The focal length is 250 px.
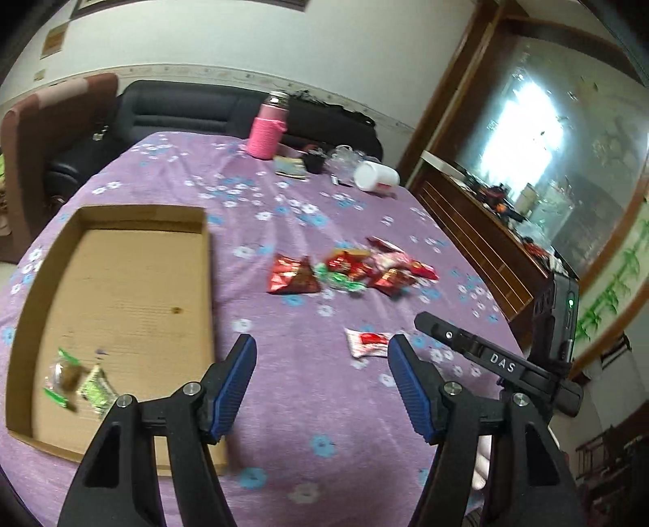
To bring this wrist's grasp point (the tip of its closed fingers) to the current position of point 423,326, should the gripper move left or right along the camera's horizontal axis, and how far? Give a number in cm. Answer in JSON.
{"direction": "right", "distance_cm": 9.2}

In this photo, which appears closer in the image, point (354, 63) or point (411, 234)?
point (411, 234)

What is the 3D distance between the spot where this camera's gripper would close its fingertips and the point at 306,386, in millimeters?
121

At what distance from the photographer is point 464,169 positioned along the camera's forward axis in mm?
1338

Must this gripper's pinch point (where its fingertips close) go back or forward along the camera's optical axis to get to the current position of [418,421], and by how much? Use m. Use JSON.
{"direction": "back", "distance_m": 0.062}

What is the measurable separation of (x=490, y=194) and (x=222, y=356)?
134.4cm

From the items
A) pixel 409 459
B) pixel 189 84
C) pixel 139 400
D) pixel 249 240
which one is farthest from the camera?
pixel 189 84

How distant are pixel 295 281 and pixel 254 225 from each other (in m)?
0.13

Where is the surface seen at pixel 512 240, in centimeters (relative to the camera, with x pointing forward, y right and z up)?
(84.3, 82.1, 13.9)

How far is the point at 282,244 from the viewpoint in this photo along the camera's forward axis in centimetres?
36.5

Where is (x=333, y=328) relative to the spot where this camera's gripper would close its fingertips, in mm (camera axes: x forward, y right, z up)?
(161, 13, -31)

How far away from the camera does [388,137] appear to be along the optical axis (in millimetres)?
1737

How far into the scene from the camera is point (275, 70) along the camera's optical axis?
1224 mm

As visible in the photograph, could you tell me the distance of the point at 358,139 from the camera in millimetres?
1498

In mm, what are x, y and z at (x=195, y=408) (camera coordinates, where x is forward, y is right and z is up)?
(65, -41, -44)

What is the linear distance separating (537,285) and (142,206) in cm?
121.7

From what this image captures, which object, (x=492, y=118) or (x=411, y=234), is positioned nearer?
(x=411, y=234)

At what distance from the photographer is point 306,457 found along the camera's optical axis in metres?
0.17

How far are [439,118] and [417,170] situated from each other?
47.1cm

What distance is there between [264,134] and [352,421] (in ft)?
2.04

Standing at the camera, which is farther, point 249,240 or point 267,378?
point 249,240

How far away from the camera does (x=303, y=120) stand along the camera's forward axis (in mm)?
1334

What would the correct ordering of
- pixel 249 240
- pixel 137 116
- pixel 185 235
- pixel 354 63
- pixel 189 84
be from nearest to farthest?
pixel 185 235 < pixel 249 240 < pixel 137 116 < pixel 189 84 < pixel 354 63

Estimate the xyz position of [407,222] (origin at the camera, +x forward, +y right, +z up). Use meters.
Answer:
(0.610, 0.218, 0.129)

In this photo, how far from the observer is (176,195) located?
353mm

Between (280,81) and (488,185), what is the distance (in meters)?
1.49

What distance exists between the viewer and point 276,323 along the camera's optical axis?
266mm
